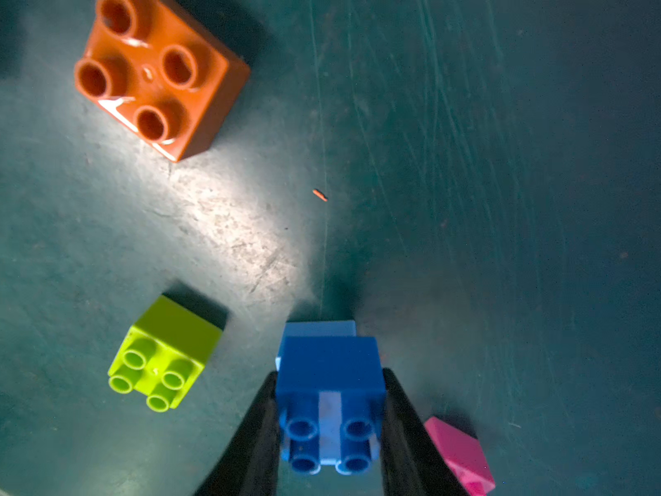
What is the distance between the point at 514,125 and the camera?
9.1cm

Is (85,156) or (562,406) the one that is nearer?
(85,156)

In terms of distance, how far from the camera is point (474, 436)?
5.90 inches

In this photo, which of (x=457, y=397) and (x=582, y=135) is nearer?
(x=582, y=135)

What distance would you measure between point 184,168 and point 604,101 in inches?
5.49

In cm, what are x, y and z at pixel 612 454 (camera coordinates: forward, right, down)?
(15.1, 14.6, 10.0)

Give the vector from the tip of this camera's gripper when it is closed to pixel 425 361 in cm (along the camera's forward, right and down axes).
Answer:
(3.5, 4.2, 0.0)

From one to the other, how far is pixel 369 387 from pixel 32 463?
0.806ft

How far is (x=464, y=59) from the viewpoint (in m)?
0.084

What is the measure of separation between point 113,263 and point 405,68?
13.4 centimetres

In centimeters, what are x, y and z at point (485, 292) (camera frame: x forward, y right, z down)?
(11.6, 6.3, 1.7)

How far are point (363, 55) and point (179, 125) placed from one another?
0.191 ft

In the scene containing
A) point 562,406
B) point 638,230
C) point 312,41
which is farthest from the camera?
point 562,406

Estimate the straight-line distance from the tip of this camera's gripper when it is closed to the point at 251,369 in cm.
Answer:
5.9

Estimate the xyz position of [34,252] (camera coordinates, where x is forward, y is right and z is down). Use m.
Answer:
(0.115, -0.127, 0.002)

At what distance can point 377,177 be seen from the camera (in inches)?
3.89

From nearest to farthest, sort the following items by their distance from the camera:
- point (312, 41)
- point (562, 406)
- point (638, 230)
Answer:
point (312, 41) → point (638, 230) → point (562, 406)

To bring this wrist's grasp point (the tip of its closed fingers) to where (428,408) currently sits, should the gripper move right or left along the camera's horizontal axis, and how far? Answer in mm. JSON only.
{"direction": "right", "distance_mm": 47}

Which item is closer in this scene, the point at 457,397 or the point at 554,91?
the point at 554,91

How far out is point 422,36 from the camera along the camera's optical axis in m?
0.082

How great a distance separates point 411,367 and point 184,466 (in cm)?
15.3

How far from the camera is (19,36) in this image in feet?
0.275

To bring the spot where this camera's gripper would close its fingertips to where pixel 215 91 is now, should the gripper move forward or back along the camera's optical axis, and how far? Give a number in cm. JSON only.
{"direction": "back", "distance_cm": 2.2}

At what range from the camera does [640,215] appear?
10.2cm

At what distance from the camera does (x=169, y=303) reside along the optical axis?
11.9cm

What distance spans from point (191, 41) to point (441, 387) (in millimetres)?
159

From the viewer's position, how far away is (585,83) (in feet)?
0.282
